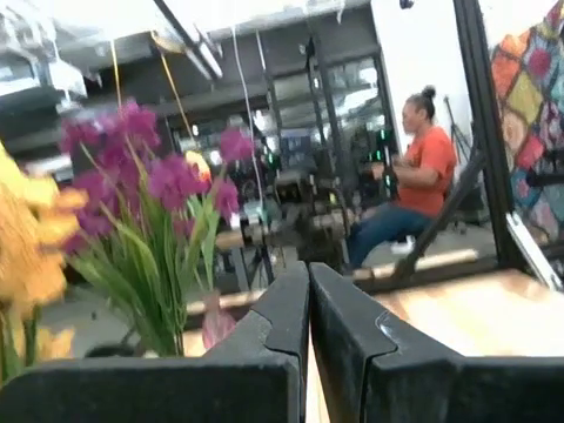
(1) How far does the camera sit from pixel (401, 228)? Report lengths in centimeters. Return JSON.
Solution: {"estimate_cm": 263.6}
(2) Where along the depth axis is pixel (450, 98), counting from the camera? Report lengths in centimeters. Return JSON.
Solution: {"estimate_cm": 373.5}
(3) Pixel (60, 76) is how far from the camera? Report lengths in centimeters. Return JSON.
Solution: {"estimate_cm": 340.3}
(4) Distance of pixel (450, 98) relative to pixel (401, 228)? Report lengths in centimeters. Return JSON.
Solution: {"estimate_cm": 183.4}
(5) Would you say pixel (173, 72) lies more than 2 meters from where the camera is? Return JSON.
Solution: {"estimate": true}
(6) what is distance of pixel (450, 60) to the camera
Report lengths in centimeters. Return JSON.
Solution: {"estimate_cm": 370.7}
